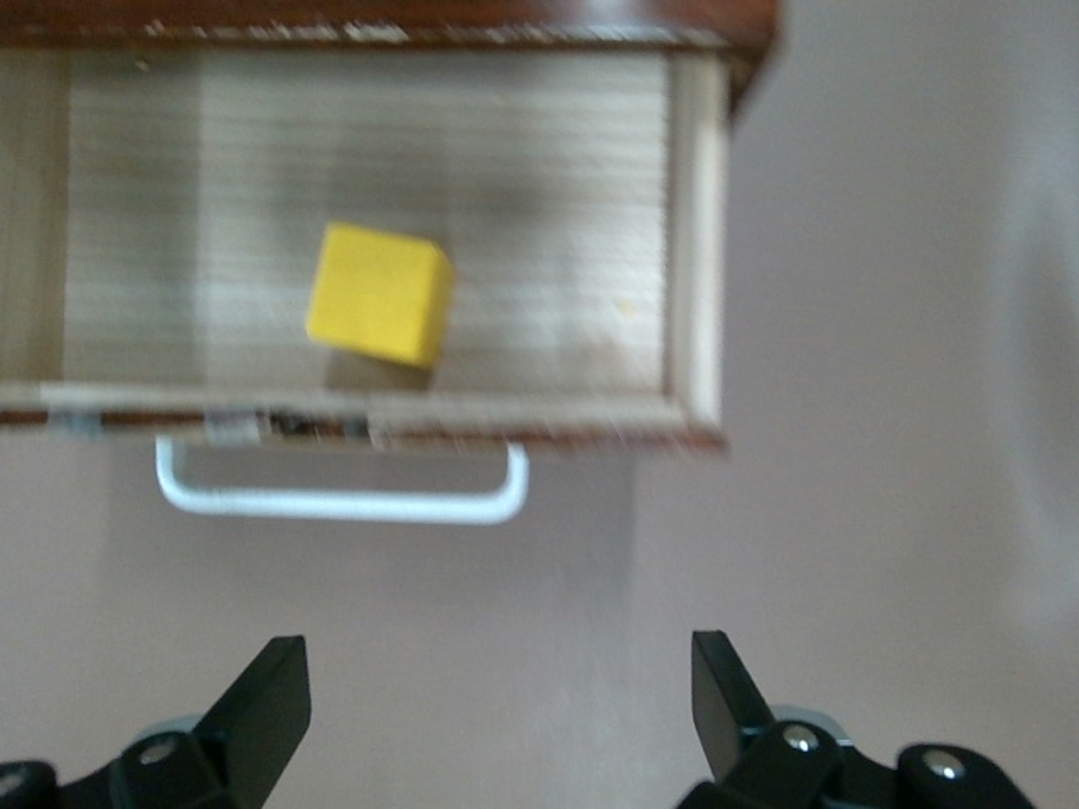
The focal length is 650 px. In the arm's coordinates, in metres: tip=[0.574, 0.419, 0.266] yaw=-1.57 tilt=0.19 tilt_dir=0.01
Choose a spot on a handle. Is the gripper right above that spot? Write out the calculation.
Handle: at (496, 506)
Going straight down, the gripper lands at: (525, 527)
Gap right in the picture: about -0.009 m
Gap up in the picture: about 0.025 m
Picture right, in the arm's axes = (cos(yaw), sin(yaw)) = (cos(-1.57), sin(-1.57)) = (0.001, -1.000)
Picture up, in the arm's axes = (-sin(yaw), cos(yaw)) = (1.000, 0.001)
Move = gap right * picture right + gap up * picture up = -0.009 * (0.001, -1.000) + 0.025 * (1.000, 0.001) = (0.025, 0.009) m
Target = tip + move = (0.574, 0.419) + (0.025, 0.009) = (0.599, 0.428) m
Distance to move = sqrt(0.025^2 + 0.009^2) = 0.027 m
Lined up (within 0.02 m)? 0.027 >= 0.02, so no
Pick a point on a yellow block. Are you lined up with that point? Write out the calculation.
Yellow block: at (383, 285)
Going straight down, the gripper lands at: (525, 527)
Gap right in the picture: about -0.054 m
Gap up in the picture: about 0.118 m
Picture right, in the arm's axes = (cos(yaw), sin(yaw)) = (cos(-1.57), sin(-1.57)) = (0.001, -1.000)
Picture up, in the arm's axes = (-sin(yaw), cos(yaw)) = (1.000, 0.001)
Move = gap right * picture right + gap up * picture up = -0.054 * (0.001, -1.000) + 0.118 * (1.000, 0.001) = (0.118, 0.054) m
Target = tip + move = (0.574, 0.419) + (0.118, 0.054) = (0.692, 0.473) m
Distance to move = sqrt(0.118^2 + 0.054^2) = 0.130 m
Lined up (within 0.02 m)? 0.130 >= 0.02, so no
